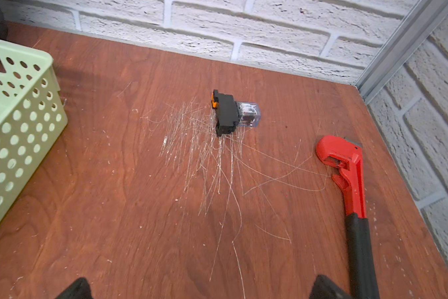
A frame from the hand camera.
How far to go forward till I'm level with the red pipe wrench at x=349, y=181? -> 18.4 cm
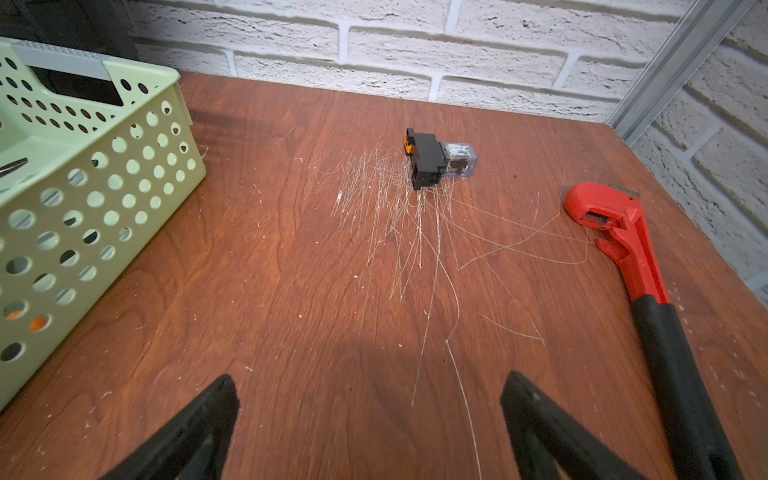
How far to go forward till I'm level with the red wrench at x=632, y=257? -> 11.9 cm
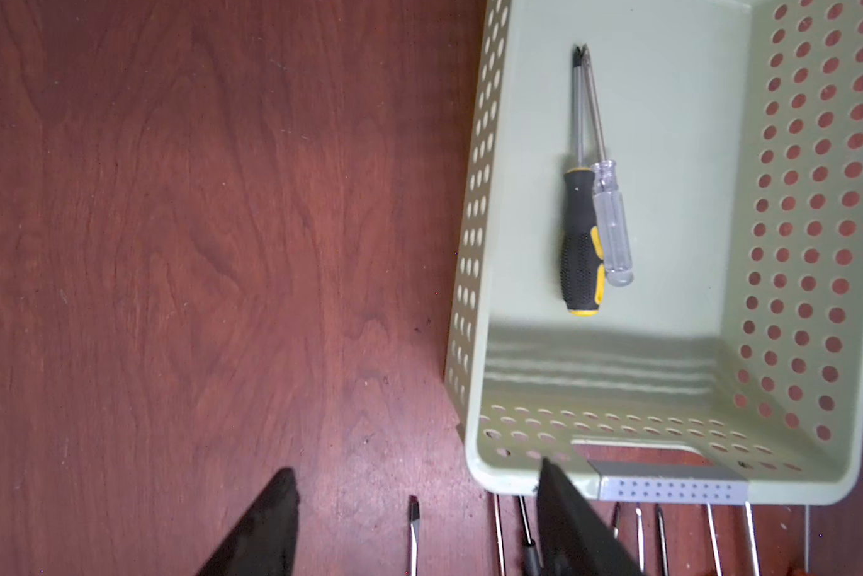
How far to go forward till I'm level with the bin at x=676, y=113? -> 23.2 cm
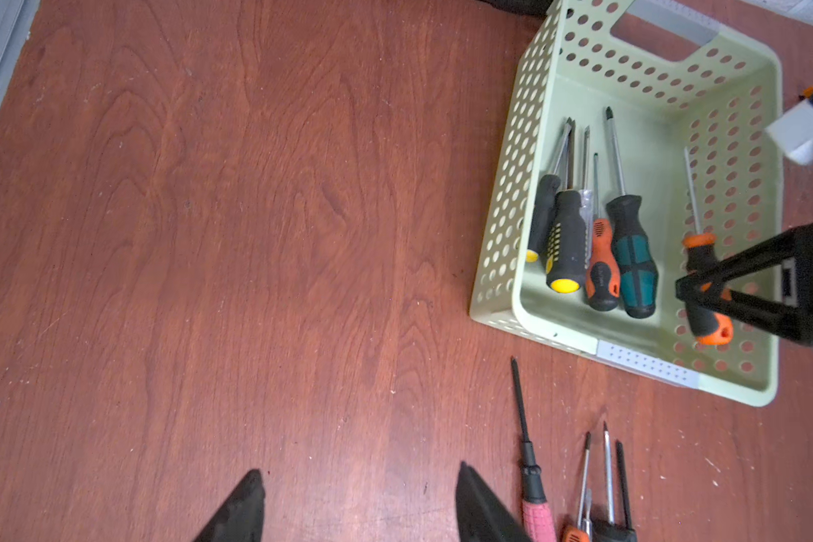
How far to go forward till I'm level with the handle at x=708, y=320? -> 15.4 cm
